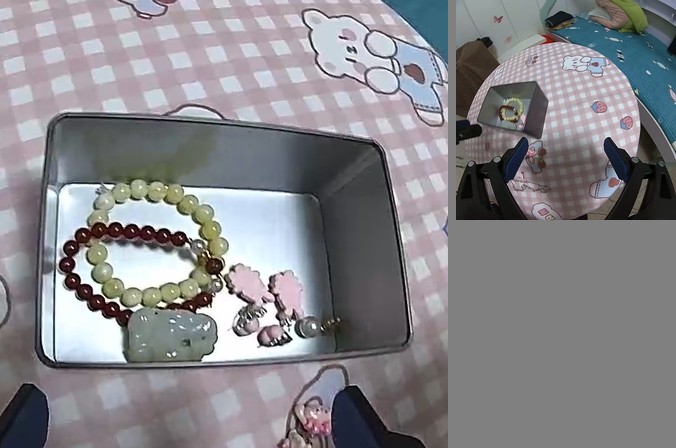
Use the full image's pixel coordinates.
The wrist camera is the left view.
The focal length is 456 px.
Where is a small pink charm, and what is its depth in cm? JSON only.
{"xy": [312, 430], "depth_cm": 21.4}
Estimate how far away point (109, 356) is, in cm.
20.6
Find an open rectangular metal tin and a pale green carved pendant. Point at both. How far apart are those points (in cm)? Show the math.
Open rectangular metal tin: at (367, 241), depth ≈ 20.2 cm
Pale green carved pendant: at (171, 337), depth ≈ 20.6 cm
Gap across the image ≈ 10.2 cm
Depth gap = 20.6 − 20.2 = 0.4 cm
Distance = √(gap across the image² + depth gap²) = √(10.2² + 0.4²) = 10.2 cm
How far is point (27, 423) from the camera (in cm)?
10.2
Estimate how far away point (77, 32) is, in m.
0.25
